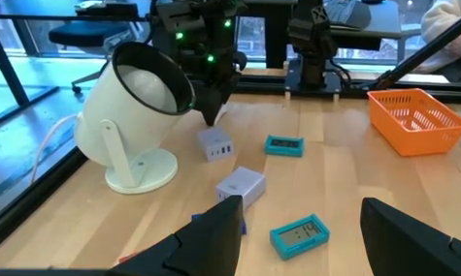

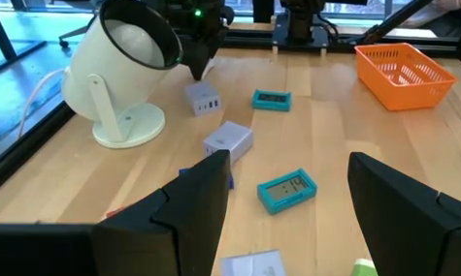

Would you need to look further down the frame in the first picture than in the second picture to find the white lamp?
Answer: yes
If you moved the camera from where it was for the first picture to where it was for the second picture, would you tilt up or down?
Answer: down
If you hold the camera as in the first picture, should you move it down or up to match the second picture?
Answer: down
